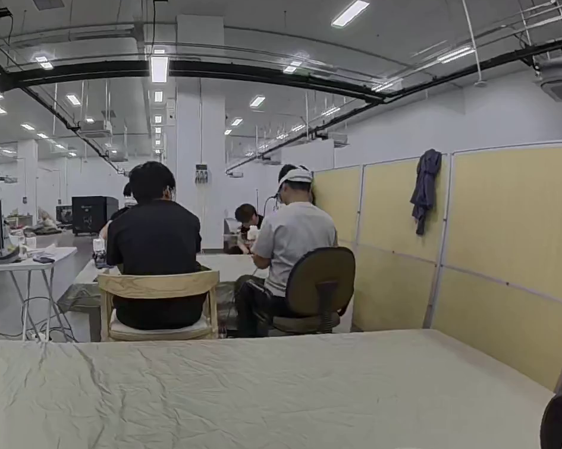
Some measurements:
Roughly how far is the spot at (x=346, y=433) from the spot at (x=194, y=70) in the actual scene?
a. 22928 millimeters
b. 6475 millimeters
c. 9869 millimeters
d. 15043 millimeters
b
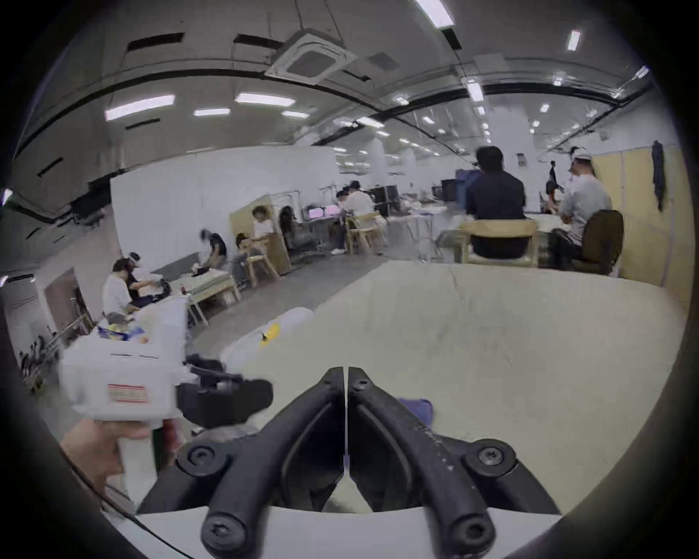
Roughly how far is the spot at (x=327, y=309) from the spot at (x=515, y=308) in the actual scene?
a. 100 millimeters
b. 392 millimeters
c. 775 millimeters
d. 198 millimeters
c
